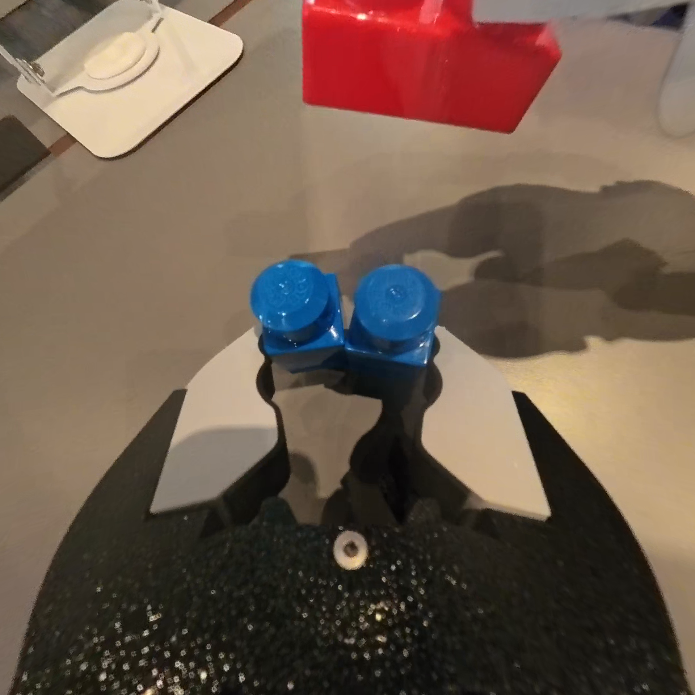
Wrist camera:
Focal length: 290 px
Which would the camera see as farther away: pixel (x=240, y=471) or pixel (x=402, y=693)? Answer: pixel (x=240, y=471)
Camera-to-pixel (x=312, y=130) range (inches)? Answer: 8.6
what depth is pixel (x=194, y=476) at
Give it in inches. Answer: 2.6
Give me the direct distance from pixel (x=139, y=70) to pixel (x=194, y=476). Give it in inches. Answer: 15.1
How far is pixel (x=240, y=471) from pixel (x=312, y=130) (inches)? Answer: 9.7
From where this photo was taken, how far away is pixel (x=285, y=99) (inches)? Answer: 9.3
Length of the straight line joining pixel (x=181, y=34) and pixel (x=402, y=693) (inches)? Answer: 18.1
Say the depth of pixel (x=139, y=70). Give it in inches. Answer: 10.6
